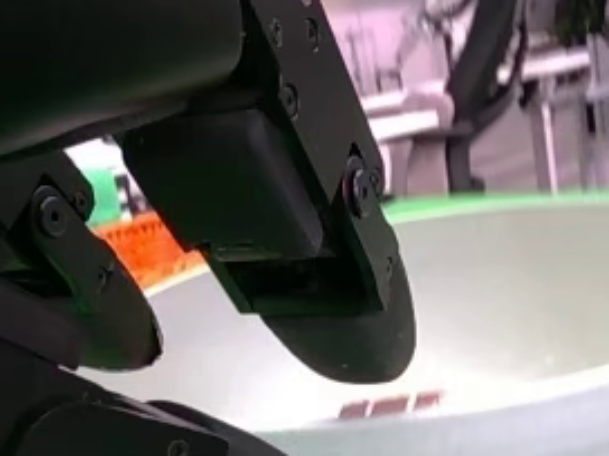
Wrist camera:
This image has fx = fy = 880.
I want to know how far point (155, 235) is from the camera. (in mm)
Roughly 574 millimeters.
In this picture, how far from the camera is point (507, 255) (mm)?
The depth is 302 millimeters.
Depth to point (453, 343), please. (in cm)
It's about 30.1 centimeters away.
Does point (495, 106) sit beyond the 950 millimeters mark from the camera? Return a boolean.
True
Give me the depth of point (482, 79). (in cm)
That's 207.1 centimeters.
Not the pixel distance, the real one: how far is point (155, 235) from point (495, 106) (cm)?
approx 162.5 centimeters
